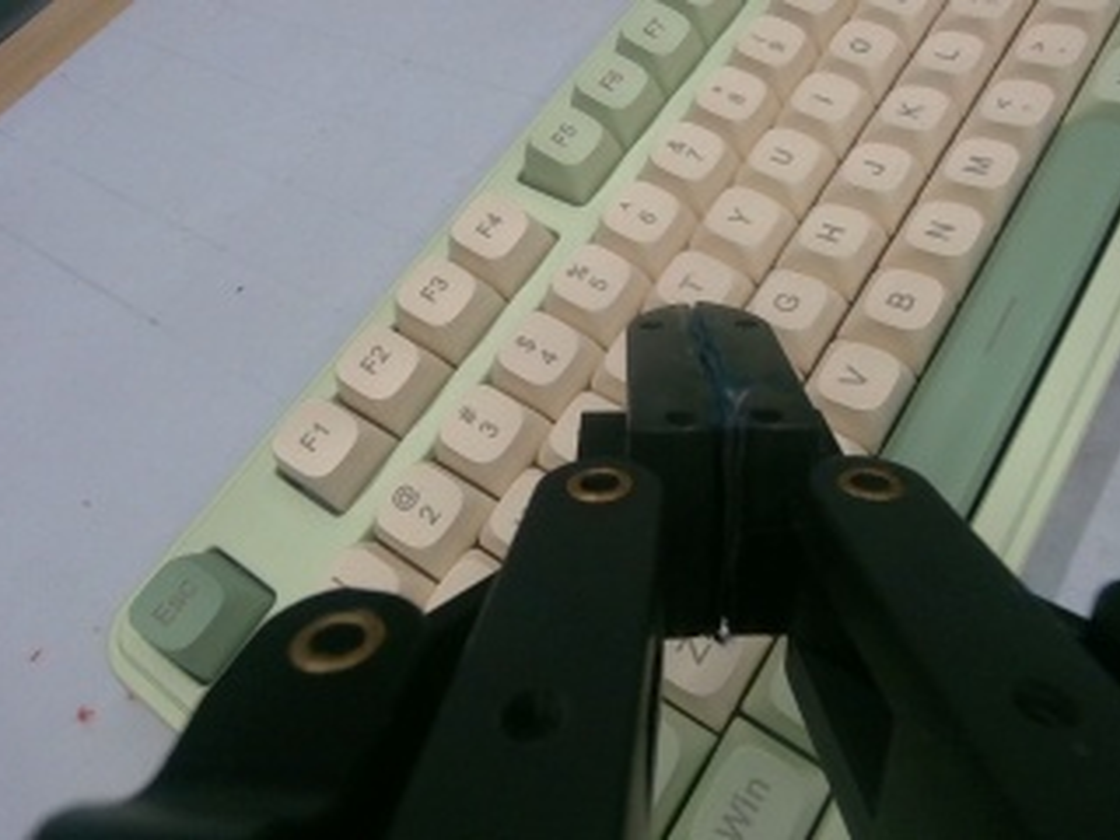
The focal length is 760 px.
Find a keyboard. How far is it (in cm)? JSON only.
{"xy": [894, 173], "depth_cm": 15.9}
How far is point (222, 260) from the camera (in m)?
0.234
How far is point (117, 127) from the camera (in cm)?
27.8
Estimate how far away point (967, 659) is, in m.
0.056
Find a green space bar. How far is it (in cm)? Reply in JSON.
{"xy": [967, 400], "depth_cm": 13.5}
